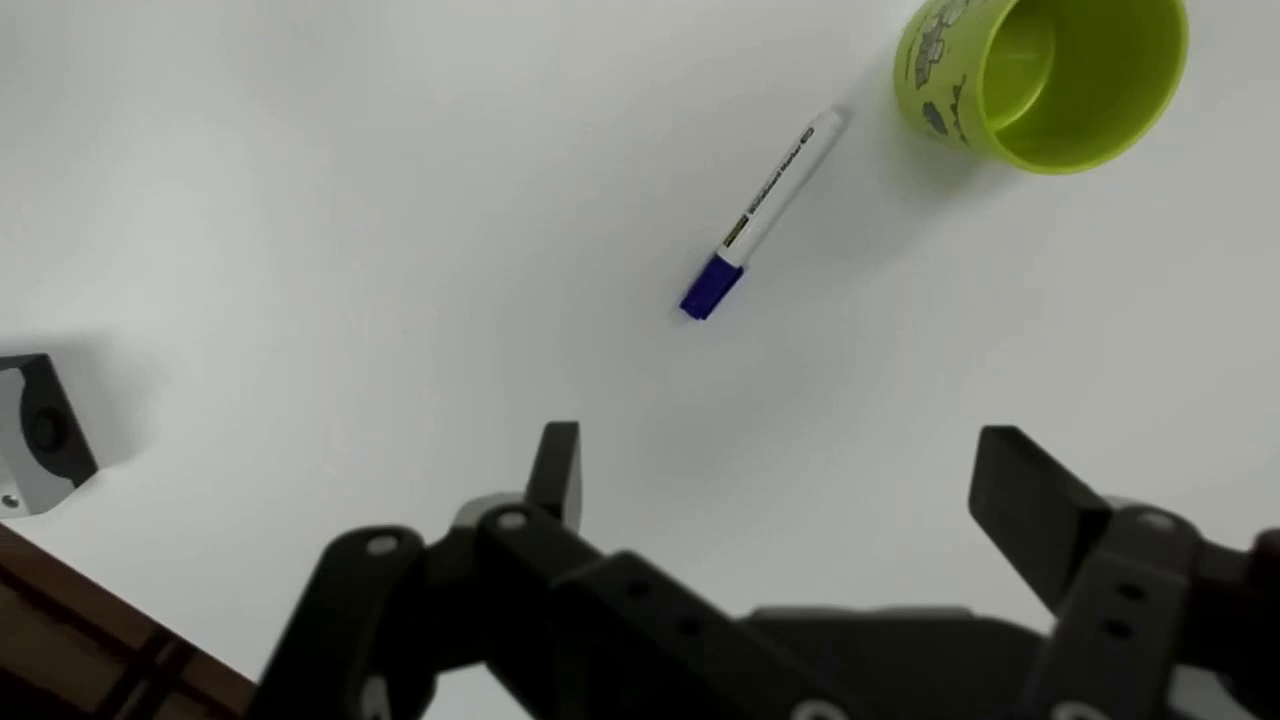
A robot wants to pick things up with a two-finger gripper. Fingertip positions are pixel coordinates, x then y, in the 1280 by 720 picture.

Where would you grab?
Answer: [[728, 196], [786, 235]]

